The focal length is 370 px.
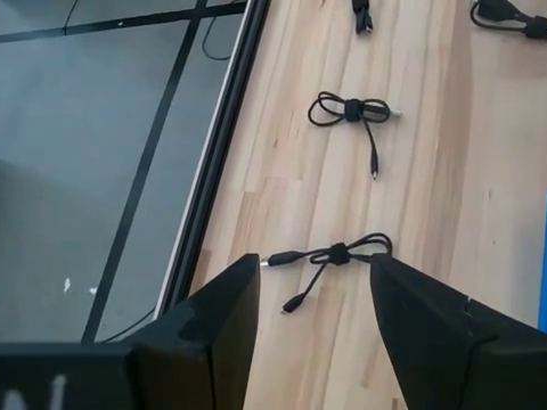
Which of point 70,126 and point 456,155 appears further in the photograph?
point 70,126

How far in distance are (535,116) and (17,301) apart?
6.755ft

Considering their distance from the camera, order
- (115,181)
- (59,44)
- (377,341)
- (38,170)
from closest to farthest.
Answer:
(377,341)
(115,181)
(38,170)
(59,44)

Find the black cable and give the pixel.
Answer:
(324, 256)

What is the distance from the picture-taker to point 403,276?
88 mm

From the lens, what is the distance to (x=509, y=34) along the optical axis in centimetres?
37.5

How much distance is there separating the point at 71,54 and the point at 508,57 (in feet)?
8.164

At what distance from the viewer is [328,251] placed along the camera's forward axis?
1.225 feet

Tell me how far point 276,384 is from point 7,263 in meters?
1.979

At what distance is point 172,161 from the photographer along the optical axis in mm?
1633

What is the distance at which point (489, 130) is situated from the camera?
1.163ft

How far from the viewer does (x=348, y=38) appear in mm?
458

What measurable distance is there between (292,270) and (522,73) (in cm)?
30.6

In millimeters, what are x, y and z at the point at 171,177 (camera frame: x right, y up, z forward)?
(-438, 120, 1603)

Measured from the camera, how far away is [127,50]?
2.039m

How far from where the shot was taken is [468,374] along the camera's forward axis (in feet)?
0.194

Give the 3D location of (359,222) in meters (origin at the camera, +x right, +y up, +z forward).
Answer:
(0.089, -0.018, 0.378)

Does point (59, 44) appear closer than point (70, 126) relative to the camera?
No
